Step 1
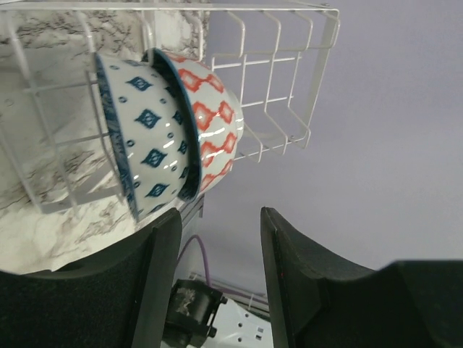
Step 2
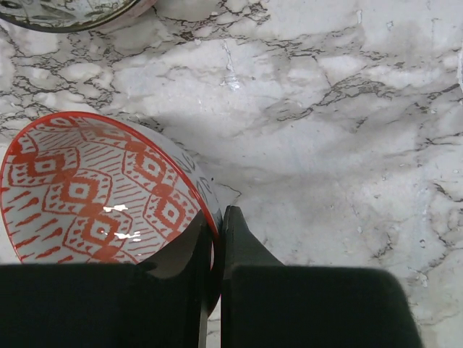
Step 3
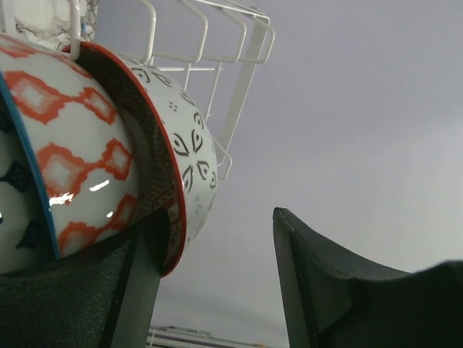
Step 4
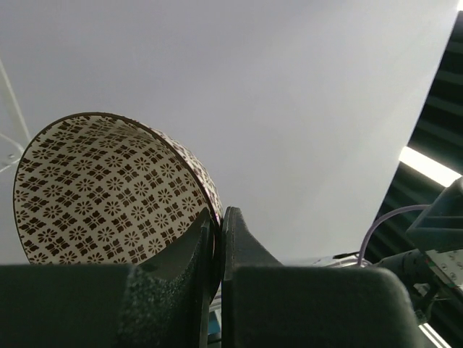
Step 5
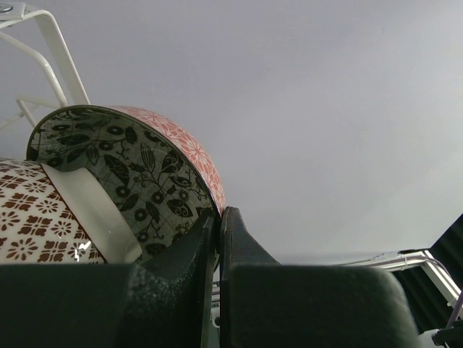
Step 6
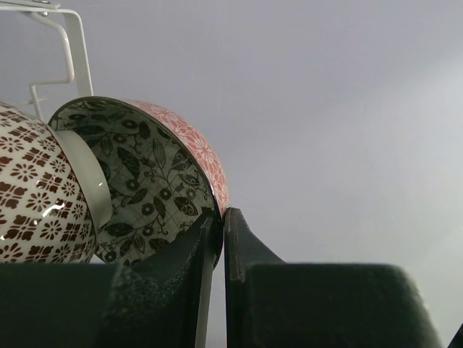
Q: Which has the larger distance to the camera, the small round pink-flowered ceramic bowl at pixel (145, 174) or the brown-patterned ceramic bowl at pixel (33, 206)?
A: the small round pink-flowered ceramic bowl
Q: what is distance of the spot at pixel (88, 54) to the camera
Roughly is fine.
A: 14 inches
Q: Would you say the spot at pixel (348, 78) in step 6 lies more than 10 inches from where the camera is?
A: yes
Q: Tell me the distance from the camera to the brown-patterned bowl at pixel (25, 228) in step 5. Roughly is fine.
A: 4 inches
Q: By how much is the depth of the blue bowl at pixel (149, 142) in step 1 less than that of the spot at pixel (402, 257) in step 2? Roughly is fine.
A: 1 inch
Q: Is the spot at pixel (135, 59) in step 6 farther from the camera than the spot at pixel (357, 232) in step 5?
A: no
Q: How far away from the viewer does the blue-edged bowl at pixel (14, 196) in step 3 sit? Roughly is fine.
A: 3 inches
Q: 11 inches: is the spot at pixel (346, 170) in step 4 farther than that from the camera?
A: yes
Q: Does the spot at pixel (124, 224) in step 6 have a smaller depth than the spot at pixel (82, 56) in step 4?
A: yes
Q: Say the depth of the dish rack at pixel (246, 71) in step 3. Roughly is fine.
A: 10 inches
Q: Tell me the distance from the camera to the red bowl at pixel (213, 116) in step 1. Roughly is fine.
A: 7 inches
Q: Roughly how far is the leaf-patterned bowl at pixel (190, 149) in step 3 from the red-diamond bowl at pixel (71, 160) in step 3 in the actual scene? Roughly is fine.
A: 2 inches
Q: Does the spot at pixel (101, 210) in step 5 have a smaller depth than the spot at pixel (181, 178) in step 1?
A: yes
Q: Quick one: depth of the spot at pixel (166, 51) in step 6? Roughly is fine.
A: 14 inches
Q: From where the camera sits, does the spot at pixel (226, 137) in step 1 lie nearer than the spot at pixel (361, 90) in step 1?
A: yes
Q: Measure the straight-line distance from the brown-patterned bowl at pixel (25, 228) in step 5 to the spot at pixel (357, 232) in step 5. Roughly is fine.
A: 28 inches
